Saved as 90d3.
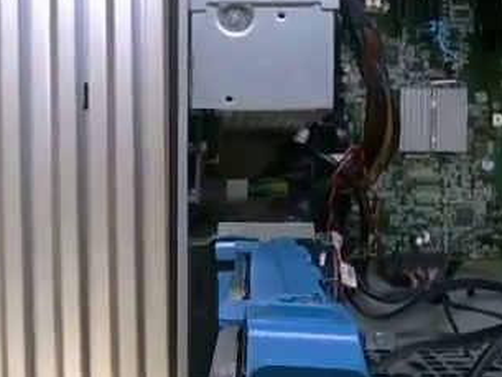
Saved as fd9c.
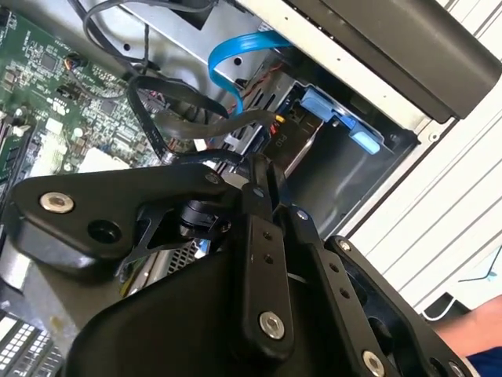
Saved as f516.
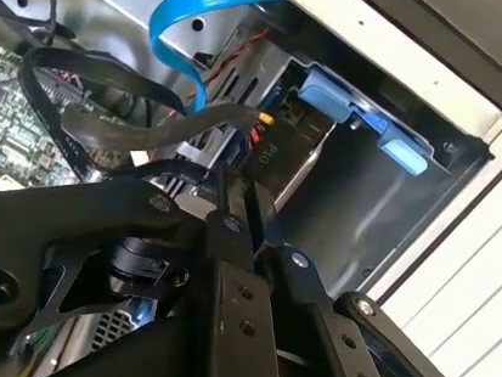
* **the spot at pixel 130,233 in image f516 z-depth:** 10.1 cm
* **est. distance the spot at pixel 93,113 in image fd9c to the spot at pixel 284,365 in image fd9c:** 29.4 cm
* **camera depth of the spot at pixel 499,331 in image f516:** 38.4 cm
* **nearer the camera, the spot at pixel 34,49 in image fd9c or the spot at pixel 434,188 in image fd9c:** The spot at pixel 34,49 in image fd9c
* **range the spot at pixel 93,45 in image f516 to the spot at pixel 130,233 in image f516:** 21.2 cm
